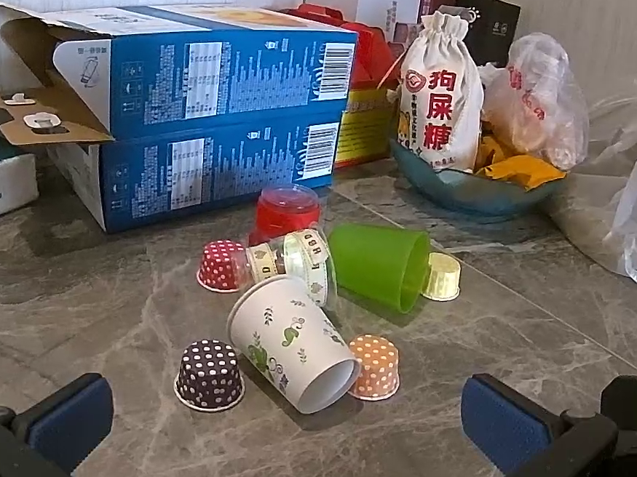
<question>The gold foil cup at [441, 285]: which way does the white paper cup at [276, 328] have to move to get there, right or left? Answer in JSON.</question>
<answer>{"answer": "right"}</answer>
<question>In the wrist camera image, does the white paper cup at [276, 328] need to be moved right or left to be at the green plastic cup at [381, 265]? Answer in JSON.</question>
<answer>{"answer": "right"}</answer>
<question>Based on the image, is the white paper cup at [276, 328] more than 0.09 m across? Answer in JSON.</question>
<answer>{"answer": false}</answer>
